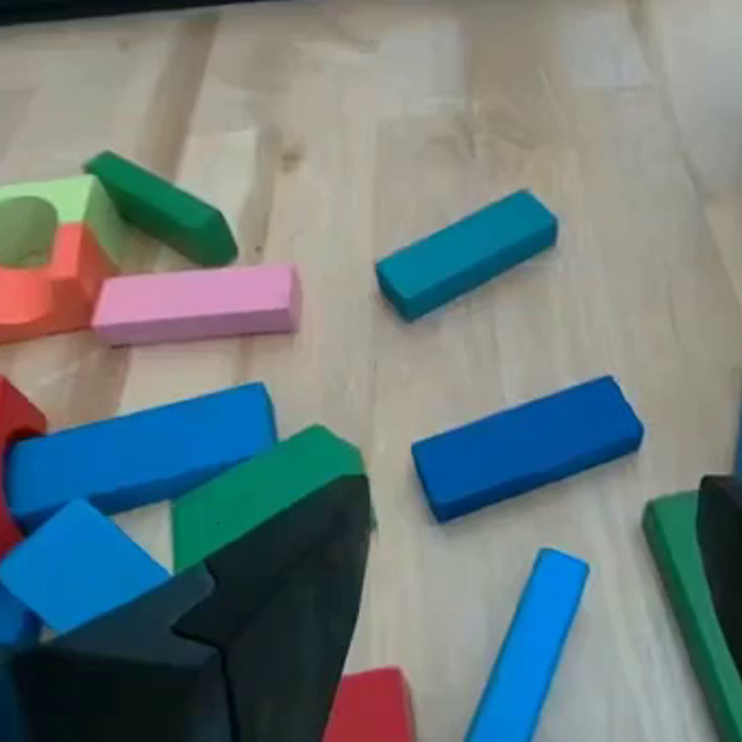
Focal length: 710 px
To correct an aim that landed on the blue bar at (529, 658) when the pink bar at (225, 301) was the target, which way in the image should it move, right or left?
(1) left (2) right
(1)
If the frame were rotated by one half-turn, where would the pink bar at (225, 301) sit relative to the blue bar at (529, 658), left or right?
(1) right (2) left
(1)
